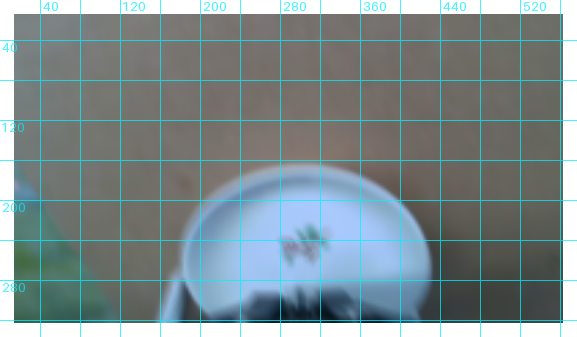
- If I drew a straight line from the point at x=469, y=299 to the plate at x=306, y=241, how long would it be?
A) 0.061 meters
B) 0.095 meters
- B
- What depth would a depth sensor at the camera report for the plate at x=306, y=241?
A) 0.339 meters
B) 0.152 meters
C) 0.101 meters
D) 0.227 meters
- D
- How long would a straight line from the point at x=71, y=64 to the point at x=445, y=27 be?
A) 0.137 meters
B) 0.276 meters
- A
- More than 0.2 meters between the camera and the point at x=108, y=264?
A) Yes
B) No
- A
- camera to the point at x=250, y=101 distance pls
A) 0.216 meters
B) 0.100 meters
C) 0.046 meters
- A
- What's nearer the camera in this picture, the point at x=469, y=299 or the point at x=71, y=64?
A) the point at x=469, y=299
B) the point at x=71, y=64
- B
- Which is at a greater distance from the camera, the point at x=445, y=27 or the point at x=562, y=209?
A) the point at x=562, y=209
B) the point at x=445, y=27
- A
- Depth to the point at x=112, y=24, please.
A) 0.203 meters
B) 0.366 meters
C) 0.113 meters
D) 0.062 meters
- A
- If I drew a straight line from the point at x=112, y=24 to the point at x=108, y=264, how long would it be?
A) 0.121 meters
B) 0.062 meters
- A
